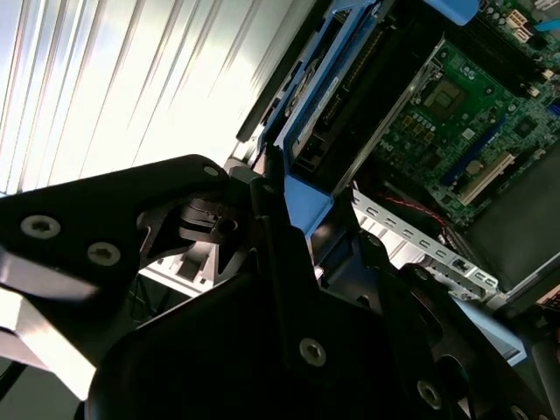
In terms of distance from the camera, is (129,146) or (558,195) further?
(129,146)

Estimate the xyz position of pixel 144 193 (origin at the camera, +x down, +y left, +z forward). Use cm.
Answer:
(-0.4, 3.4, 8.7)

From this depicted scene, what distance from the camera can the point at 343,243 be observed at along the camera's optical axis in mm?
126

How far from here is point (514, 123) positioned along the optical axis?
43.3cm

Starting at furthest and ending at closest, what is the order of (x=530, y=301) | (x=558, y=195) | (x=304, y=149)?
(x=558, y=195)
(x=530, y=301)
(x=304, y=149)

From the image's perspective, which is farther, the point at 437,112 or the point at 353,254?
the point at 437,112

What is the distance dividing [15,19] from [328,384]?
548 mm

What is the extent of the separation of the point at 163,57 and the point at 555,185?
1.642 feet

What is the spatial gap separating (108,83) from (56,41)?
0.244ft

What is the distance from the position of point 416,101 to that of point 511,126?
0.422 feet

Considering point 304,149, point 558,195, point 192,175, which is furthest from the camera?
point 558,195

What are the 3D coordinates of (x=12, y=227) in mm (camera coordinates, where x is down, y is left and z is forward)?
(4, 50, 64)

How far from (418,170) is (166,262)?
42.0cm

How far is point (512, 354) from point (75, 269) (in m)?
0.744

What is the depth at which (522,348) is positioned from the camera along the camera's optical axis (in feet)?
1.916

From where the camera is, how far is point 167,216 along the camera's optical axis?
10.1 cm

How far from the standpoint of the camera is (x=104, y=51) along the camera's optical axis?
0.428m

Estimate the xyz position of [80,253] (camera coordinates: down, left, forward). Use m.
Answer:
(0.009, 0.038, 0.065)

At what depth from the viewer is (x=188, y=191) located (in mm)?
97

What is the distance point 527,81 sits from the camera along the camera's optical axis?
406mm

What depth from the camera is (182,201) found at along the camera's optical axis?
9.7 centimetres

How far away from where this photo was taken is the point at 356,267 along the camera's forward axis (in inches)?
4.43

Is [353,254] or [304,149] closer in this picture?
[353,254]
